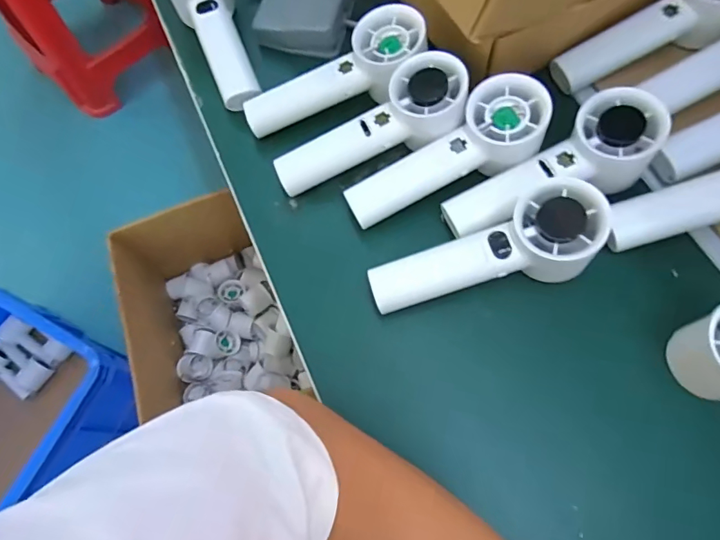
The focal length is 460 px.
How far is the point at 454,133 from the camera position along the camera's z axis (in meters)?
0.344

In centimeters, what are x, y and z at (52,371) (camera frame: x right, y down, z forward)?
(-68.4, 22.6, 102.3)

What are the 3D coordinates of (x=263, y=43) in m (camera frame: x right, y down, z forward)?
(-0.091, -0.212, 0.431)

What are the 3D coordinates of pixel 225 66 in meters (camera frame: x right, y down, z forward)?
(-0.117, -0.176, 0.398)

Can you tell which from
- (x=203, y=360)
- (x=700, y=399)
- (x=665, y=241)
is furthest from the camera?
(x=203, y=360)

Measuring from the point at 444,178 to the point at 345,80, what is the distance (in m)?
0.119

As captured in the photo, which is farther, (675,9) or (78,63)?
(78,63)

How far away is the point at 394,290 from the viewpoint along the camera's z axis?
1.056ft

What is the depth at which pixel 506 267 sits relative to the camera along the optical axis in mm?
308

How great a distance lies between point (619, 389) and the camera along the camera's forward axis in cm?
31.5

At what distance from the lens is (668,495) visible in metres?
0.291

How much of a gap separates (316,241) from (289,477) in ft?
0.658

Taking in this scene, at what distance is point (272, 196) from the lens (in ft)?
1.246

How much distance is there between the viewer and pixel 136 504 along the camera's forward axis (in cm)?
14.9

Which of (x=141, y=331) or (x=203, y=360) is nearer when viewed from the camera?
(x=141, y=331)

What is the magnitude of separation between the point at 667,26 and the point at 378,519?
1.377ft

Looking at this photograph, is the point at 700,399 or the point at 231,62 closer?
the point at 700,399

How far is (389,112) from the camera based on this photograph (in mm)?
352

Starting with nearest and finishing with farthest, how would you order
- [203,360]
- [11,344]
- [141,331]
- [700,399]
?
1. [700,399]
2. [141,331]
3. [203,360]
4. [11,344]

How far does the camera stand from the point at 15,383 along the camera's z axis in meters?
1.005

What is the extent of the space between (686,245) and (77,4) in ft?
5.745

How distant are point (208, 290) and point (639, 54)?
34.30 inches

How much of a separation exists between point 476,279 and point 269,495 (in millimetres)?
191
